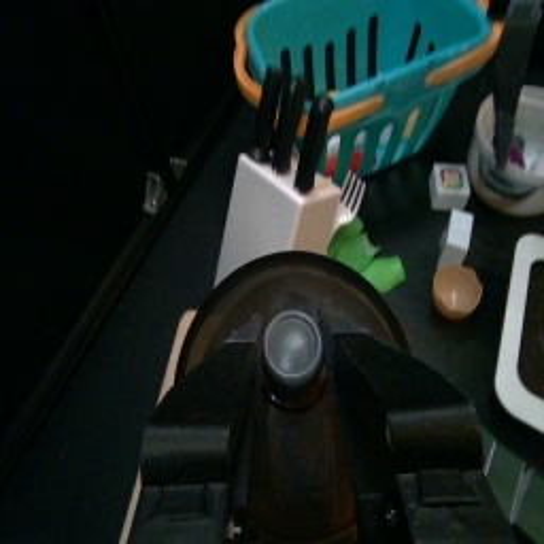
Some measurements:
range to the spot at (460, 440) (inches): 3
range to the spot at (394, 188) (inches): 17
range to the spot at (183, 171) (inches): 18
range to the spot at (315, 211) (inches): 11
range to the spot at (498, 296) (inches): 14
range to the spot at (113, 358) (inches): 14
